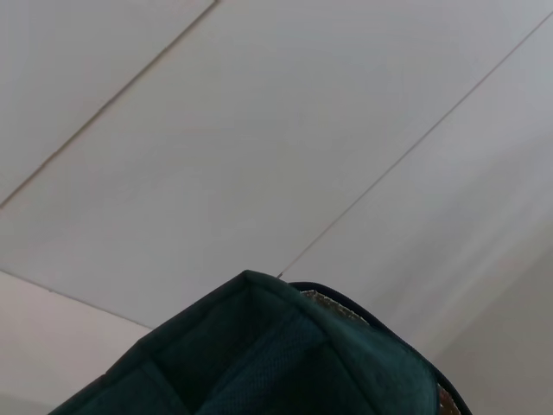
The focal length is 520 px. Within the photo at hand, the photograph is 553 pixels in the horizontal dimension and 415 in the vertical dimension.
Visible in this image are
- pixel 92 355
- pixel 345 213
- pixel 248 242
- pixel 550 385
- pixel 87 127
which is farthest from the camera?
pixel 550 385

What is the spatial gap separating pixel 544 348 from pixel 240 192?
1400mm

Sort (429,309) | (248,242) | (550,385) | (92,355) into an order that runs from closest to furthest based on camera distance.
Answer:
(92,355) < (248,242) < (429,309) < (550,385)

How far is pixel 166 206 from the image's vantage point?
49.0cm

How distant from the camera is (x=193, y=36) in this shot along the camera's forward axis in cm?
39.4

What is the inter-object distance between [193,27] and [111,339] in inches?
11.67

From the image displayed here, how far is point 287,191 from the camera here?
0.586 meters

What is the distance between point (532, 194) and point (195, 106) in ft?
3.049

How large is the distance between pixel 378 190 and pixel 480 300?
3.000 feet

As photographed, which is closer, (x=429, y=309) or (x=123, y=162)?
(x=123, y=162)

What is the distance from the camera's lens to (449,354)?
1.630 metres

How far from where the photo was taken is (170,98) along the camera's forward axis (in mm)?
417

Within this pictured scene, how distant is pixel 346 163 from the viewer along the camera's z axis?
619 millimetres

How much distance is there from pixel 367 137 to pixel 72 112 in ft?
1.130

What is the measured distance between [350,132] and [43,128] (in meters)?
0.328

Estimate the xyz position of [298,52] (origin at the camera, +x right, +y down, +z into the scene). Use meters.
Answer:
(0.024, -0.139, 0.465)

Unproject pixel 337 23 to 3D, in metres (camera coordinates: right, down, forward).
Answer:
(0.059, -0.165, 0.470)

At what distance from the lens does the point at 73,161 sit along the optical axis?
40.2 centimetres

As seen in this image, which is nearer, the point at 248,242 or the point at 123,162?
the point at 123,162

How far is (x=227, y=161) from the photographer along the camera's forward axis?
0.500 metres

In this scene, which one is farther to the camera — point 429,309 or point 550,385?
point 550,385

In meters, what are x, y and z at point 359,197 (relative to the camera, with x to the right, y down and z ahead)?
(0.115, -0.016, 0.688)

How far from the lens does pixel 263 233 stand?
0.611 meters
